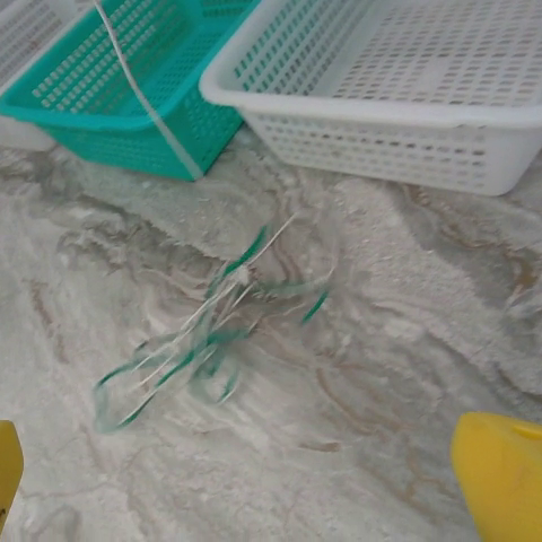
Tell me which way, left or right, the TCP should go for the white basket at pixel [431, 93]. Easy: right.
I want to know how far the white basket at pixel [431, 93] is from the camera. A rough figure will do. Estimated at 394 mm.
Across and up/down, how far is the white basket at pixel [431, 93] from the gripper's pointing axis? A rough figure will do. Move 180 mm right and 49 mm up.
